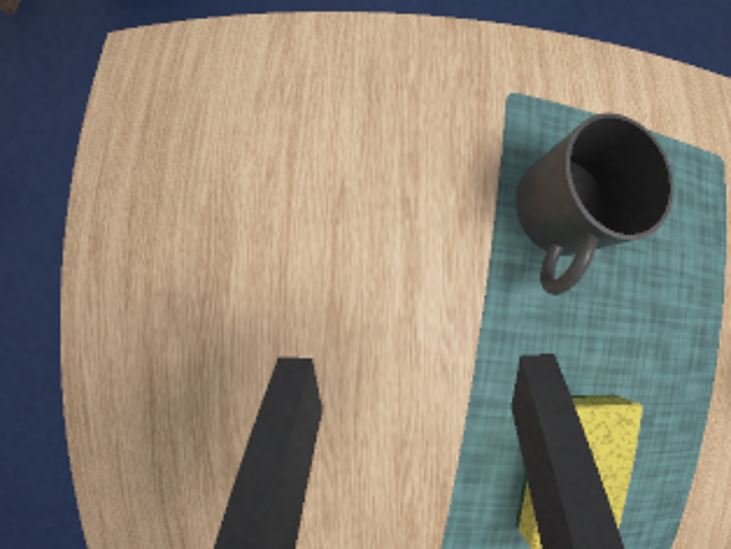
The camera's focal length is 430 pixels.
Q: Which is closer: the spot at column 36, row 540, the mug at column 608, row 189?
A: The mug at column 608, row 189.
Q: The spot at column 45, row 305 or the spot at column 324, row 443: which one is nearer the camera?
A: It's the spot at column 324, row 443.
Q: distance camera the spot at column 89, row 419
Answer in inches.
A: Maybe 11.8 in.
